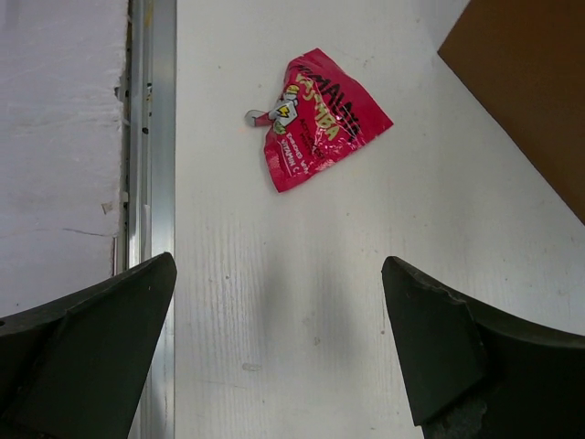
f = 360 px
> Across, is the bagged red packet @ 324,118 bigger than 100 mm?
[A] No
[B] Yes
A
